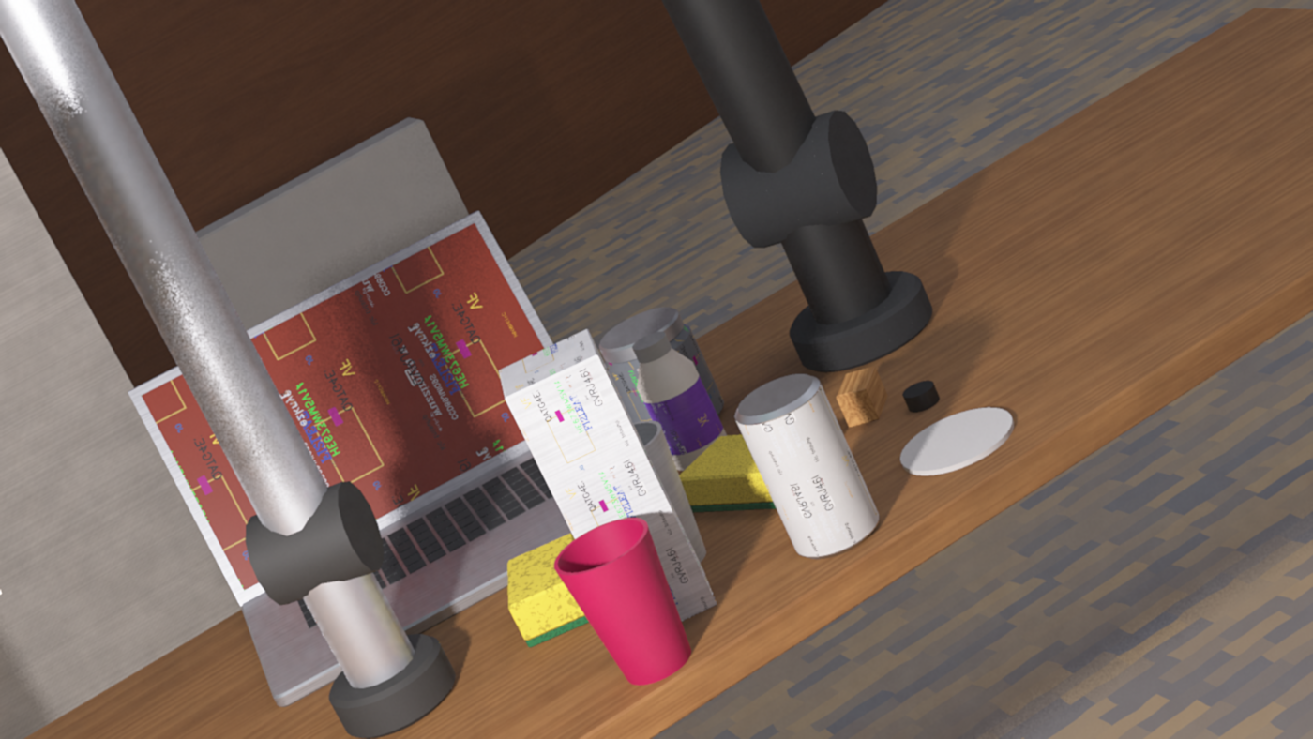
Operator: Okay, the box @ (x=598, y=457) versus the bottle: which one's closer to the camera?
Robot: The box is the nearer one.
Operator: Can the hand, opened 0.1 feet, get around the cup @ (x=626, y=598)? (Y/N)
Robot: N
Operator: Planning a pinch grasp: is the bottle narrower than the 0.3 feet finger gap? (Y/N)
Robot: Y
